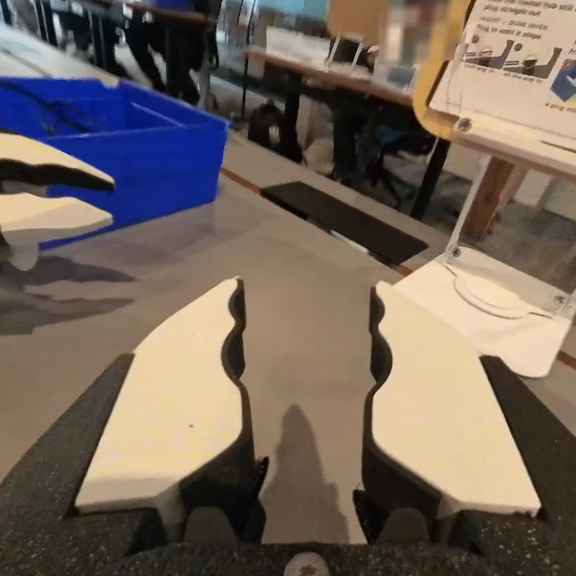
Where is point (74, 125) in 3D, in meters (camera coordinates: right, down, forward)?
(-0.277, -0.207, 0.530)

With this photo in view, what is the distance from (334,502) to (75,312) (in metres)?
0.244

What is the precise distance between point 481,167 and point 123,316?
1.267 feet

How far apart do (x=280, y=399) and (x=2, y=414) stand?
0.169 m

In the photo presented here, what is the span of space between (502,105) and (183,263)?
1.123 ft

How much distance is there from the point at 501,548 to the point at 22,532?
0.231 feet

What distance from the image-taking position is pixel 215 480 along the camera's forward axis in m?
0.065

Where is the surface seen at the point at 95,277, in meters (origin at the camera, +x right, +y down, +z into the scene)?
(-0.173, -0.007, 0.356)

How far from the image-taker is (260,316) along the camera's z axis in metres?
0.343

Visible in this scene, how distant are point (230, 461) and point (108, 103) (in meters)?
0.620

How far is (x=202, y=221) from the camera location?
481 mm

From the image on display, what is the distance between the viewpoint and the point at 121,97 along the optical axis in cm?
57.4

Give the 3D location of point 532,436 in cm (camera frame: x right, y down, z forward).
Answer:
(4.6, 2.8, 6.7)

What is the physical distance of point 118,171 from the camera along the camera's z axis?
0.393m

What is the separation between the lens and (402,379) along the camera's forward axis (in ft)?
0.268

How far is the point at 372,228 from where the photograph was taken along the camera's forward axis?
54.9 centimetres

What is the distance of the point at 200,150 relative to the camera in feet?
1.526

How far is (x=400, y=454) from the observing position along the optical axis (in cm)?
6.5
